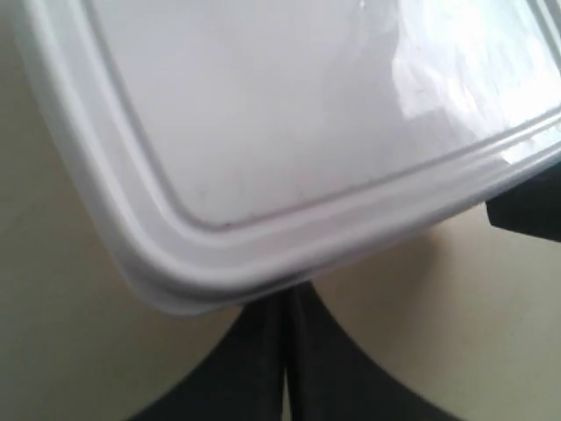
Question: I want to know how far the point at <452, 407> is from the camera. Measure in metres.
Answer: 0.182 metres

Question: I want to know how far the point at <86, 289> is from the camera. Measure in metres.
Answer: 0.138 metres

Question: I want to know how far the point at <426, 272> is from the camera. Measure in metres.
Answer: 0.194 metres

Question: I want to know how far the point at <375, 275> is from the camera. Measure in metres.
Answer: 0.183 metres

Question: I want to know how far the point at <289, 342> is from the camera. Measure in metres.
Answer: 0.095 metres

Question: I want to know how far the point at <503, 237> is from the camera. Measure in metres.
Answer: 0.217 metres

